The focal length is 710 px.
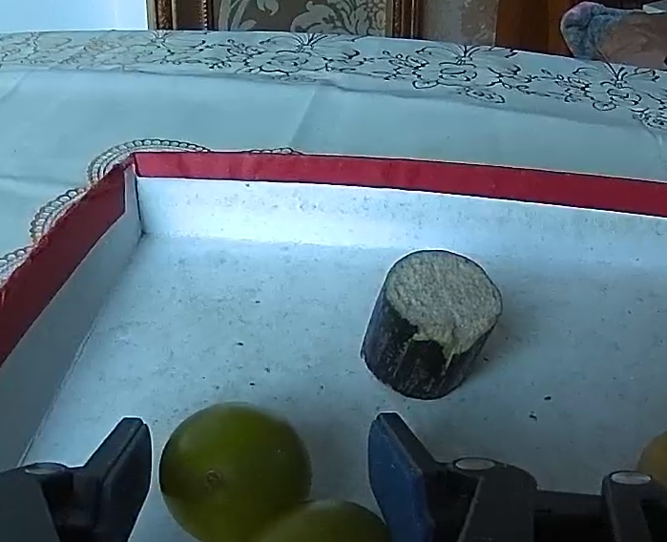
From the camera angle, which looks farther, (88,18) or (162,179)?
(88,18)

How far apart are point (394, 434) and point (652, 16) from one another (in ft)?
3.79

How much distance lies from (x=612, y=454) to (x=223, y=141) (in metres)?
0.25

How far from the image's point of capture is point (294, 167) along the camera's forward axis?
26.0 centimetres

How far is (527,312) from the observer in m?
0.24

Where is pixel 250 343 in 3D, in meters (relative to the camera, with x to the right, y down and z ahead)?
(-0.026, 0.023, 0.223)

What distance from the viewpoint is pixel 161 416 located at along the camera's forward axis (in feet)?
0.63

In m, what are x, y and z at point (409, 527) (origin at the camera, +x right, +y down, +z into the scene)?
(0.013, 0.042, 0.113)

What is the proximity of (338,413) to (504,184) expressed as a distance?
11.3 centimetres

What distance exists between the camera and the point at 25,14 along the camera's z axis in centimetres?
75.3

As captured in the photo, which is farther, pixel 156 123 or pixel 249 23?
pixel 249 23

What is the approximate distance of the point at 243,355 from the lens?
218 mm

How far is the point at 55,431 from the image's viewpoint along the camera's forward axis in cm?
18.5

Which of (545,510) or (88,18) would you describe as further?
(88,18)

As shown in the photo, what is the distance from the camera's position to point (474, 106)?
42.0cm

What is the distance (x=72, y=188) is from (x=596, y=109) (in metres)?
0.33

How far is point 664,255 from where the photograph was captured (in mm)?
262

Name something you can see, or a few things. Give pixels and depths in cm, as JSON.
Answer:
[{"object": "red-rimmed tray", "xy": [1, 352], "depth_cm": 17.9}]
